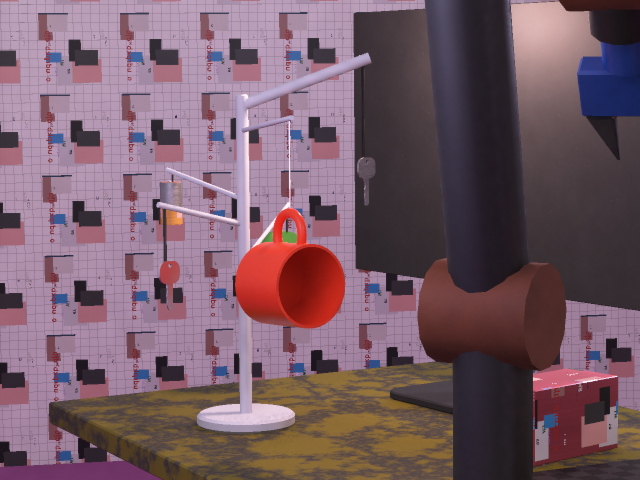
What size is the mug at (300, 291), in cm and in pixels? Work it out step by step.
True size ≈ 11.0 cm
Endpoints: (256, 246), (329, 320)
Size in pixels = √((329 − 256)² + (320 − 246)²) = 104 px
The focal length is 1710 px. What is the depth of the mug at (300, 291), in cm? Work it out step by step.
Distance = focal length × true size ÷ size in pixels = 1710 × 11.0 ÷ 104 = 180.9 cm
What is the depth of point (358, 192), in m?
2.280
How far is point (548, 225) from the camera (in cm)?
197.7
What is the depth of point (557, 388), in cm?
176.0
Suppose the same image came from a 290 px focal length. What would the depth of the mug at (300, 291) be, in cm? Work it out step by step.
Distance = focal length × true size ÷ size in pixels = 290 × 11.0 ÷ 104 = 30.7 cm
